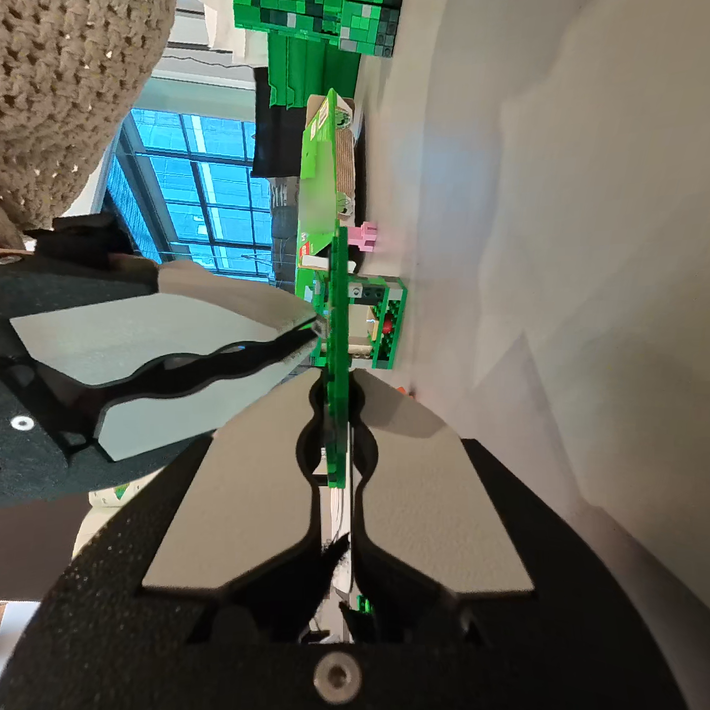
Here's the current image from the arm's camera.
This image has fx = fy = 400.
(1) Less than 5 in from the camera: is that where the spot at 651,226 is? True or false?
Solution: True.
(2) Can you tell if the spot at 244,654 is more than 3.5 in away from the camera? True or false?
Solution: False.
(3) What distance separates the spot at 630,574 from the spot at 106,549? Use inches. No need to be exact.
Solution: It comes to 4 in.
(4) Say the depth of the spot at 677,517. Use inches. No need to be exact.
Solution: Depth: 3 in.
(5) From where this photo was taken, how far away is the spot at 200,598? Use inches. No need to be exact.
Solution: The spot at 200,598 sits about 2 in away.
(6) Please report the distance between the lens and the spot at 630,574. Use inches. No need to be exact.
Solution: Around 4 in.
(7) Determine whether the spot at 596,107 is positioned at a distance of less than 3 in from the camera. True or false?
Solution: False.
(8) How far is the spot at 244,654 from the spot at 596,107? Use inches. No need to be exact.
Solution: 6 in
